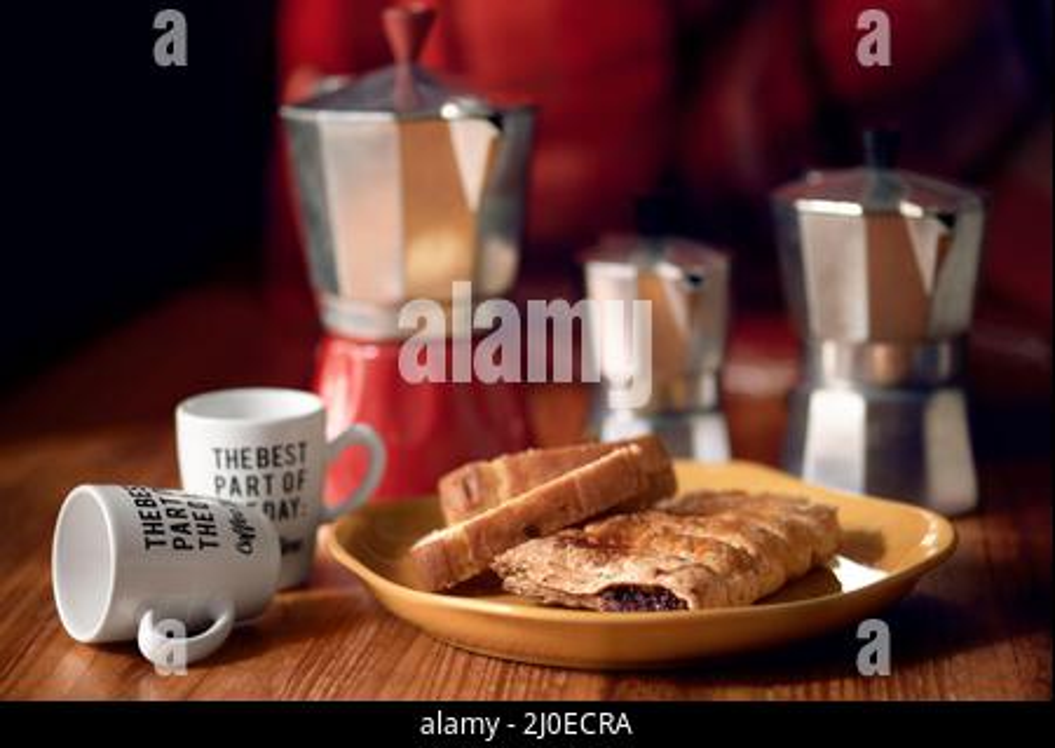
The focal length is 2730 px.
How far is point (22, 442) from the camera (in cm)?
120.3
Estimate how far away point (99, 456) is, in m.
1.178
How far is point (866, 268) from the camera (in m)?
1.070
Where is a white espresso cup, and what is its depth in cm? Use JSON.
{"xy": [160, 568], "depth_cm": 90.6}
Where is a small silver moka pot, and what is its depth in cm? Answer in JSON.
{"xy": [882, 329], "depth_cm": 108.0}
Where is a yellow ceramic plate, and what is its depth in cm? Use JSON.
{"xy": [655, 636], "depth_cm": 87.6}
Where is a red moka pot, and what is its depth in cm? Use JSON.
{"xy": [404, 247], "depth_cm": 107.9}
